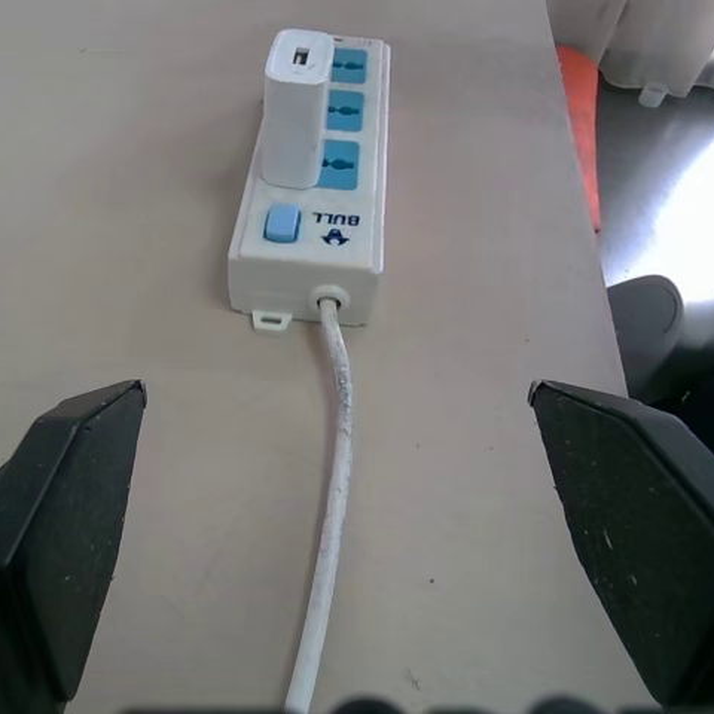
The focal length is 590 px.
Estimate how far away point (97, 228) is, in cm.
27.6
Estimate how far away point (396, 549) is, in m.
0.192
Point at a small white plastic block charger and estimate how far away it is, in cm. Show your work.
Pixel: (307, 231)
Opposite edges: (303, 319), (313, 32)
Apparent size = √((313 - 303)² + (319 - 32)²) = 287 px
True size ≈ 10.8 cm
Distance from the camera = focal length · true size / apparent size = 590 · 10.8 / 287 = 22.2 cm
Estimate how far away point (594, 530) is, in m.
0.084
